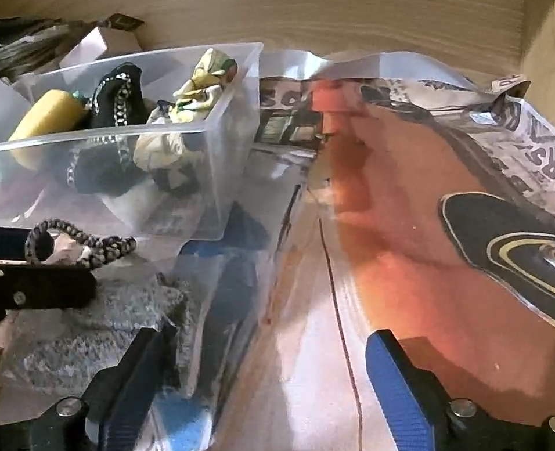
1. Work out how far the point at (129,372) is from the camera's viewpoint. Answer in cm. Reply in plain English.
Roughly 8.2 centimetres from the viewpoint.
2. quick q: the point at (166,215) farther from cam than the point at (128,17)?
no
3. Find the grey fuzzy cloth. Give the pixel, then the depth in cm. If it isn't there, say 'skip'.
(111,328), 12.8 centimetres
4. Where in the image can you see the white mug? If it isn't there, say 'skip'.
skip
